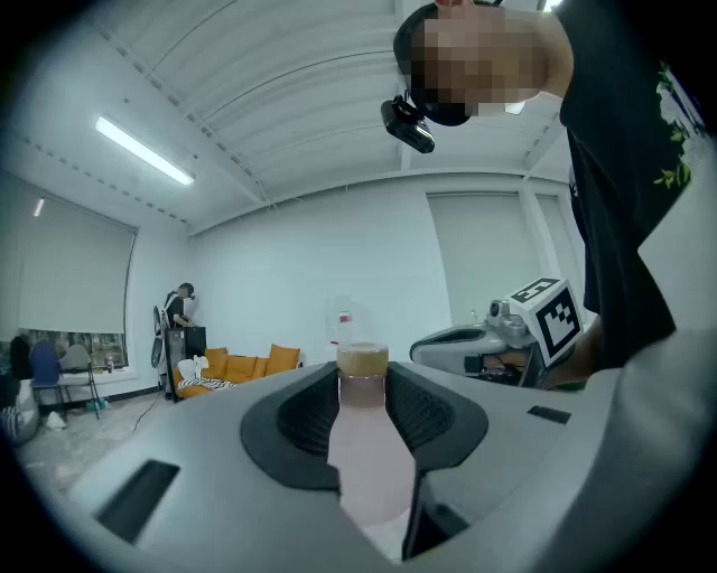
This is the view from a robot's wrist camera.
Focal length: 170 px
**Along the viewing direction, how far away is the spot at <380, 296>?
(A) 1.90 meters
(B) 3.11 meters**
(A) 1.90 meters

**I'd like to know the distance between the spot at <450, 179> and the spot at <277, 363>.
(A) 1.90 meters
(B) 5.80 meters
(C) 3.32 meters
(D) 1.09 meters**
(C) 3.32 meters

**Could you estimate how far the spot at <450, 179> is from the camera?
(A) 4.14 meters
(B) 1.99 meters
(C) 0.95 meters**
(B) 1.99 meters

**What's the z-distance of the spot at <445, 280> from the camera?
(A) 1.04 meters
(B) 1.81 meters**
(B) 1.81 meters

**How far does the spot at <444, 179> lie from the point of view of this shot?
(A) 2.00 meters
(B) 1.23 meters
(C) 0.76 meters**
(A) 2.00 meters

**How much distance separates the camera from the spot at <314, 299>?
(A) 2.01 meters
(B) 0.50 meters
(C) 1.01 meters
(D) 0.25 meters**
(A) 2.01 meters

